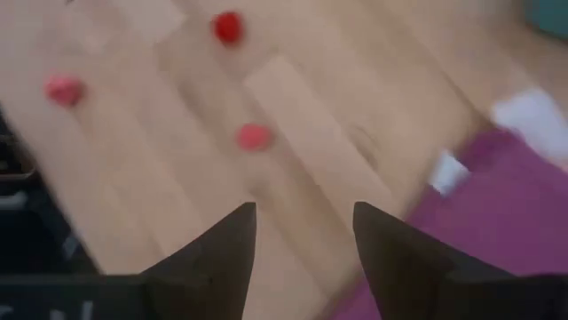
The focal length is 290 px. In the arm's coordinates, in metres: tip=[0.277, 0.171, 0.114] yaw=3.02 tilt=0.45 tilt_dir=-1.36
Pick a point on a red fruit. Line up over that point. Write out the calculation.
Red fruit: at (227, 23)
Spot straight below the gripper: (318, 193)
Gap right in the picture ≈ -0.074 m
Gap up in the picture ≈ 0.142 m
Picture right, in the arm's axes = (cos(yaw), sin(yaw)) = (cos(3.02), sin(3.02)) = (-0.993, 0.121)
Picture up, in the arm's axes = (-sin(yaw), cos(yaw)) = (-0.121, -0.993)
Move = gap right * picture right + gap up * picture up = -0.074 * (-0.993, 0.121) + 0.142 * (-0.121, -0.993) = (0.056, -0.150) m
Goal = tip + move = (0.277, 0.171) + (0.056, -0.150) = (0.333, 0.021) m
Length of the move = sqrt(0.056^2 + (-0.150)^2) = 0.160 m
Lined up already (within 0.02 m)? 0.160 >= 0.02, so no
